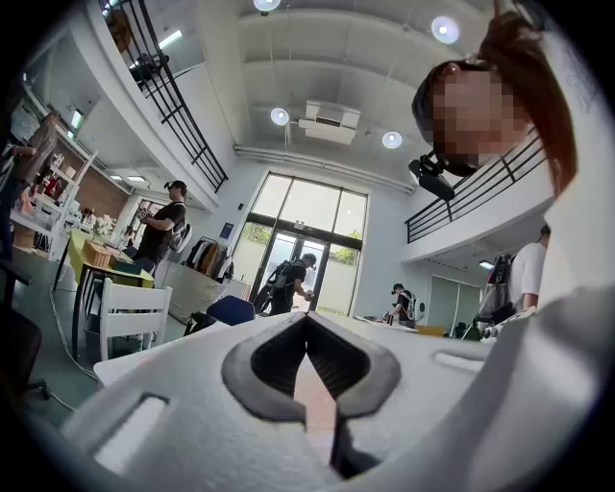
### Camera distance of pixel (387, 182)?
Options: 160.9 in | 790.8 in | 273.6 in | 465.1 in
160.9 in

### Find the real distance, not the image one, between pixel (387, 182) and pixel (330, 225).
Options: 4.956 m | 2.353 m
2.353 m

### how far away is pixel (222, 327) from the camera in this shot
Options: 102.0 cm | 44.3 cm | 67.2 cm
67.2 cm

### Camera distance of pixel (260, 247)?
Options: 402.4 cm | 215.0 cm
402.4 cm

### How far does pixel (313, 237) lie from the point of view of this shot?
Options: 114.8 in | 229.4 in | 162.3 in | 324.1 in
162.3 in

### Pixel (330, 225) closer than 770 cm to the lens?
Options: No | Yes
Yes

